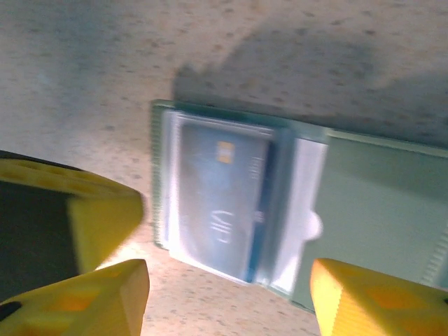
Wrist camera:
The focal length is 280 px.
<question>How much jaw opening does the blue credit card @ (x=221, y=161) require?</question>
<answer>4.9 cm.</answer>
